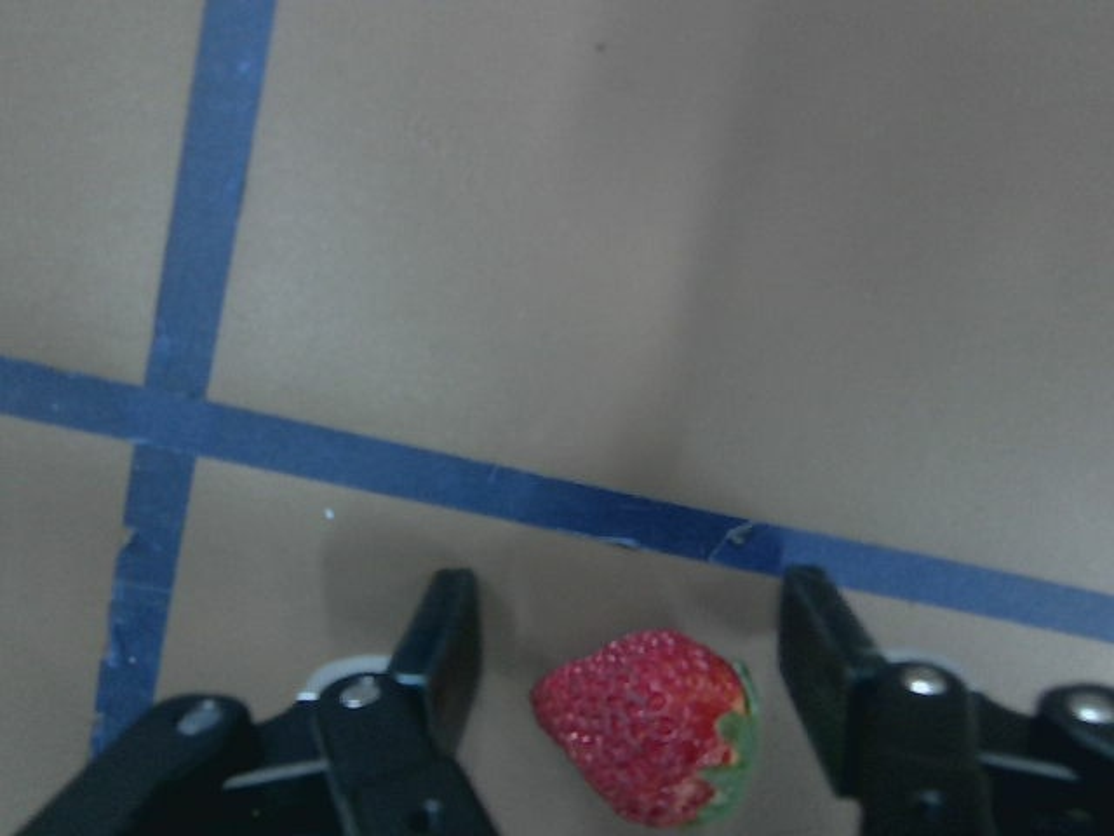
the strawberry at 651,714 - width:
0.031 m
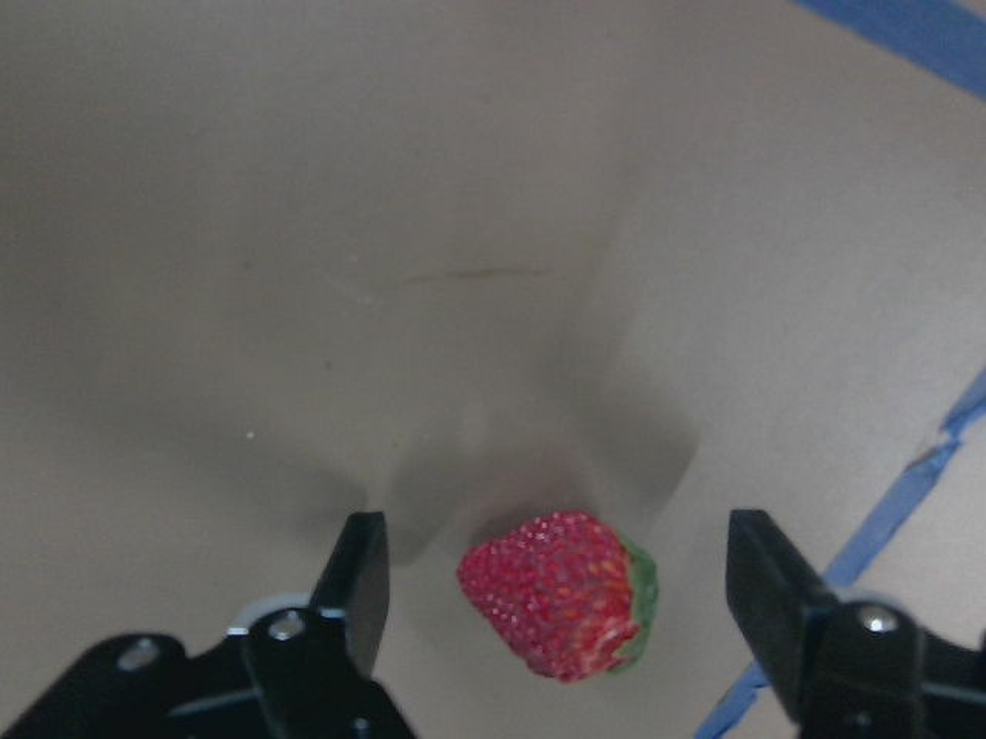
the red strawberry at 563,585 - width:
0.031 m
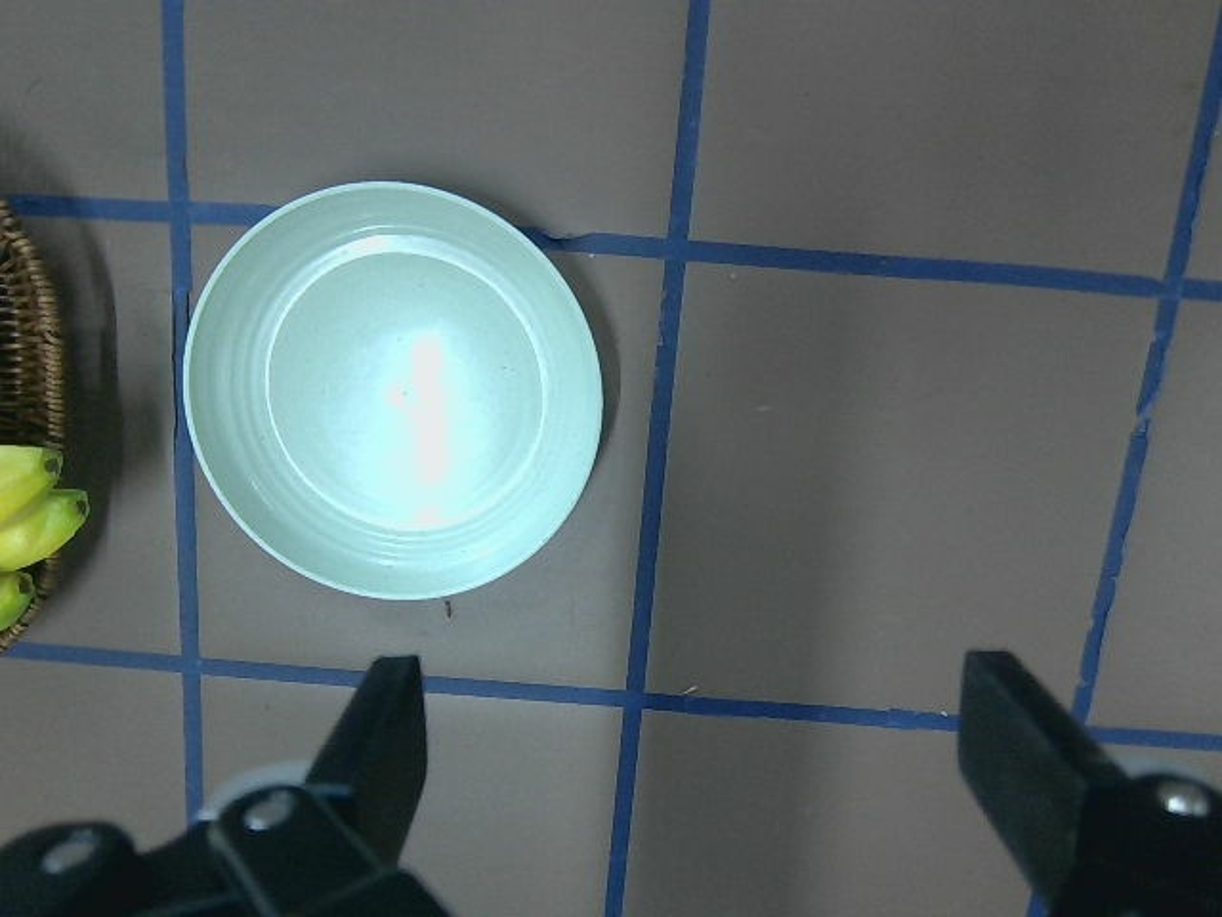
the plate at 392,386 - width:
0.197 m
